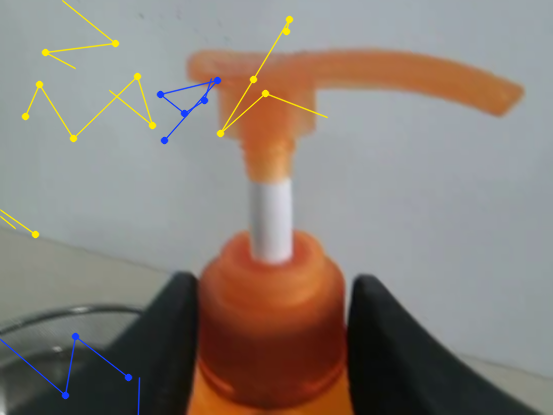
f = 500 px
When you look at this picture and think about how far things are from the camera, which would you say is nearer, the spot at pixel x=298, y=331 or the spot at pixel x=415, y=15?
The spot at pixel x=298, y=331.
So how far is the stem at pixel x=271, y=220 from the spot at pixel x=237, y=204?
399mm.
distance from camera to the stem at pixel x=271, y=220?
105mm.
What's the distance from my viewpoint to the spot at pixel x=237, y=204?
502mm.
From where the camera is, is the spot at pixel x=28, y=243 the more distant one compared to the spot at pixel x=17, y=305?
Yes.
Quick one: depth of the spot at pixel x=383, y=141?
419mm.
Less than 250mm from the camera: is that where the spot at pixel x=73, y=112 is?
No.
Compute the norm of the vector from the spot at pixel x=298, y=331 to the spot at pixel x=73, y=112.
499mm.
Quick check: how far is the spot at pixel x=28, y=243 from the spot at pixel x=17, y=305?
137mm.
